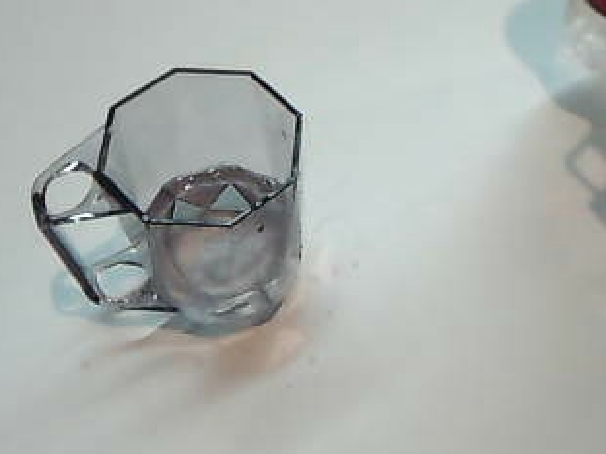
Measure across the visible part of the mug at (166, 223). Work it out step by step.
Physical size ≈ 10.7 cm
Edge pixels: (166, 74), (166, 311)
Size in the image = 311 - 74 = 237 px
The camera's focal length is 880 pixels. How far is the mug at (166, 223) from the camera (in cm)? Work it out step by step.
Depth = focal length · physical size / size in the image = 880 · 10.7 / 237 = 39.7 cm
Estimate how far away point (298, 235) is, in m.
0.39
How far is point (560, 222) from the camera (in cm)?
44.6
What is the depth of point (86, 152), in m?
0.34
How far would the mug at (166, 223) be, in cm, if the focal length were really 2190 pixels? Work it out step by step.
Depth = focal length · physical size / size in the image = 2190 · 10.7 / 237 = 98.9 cm
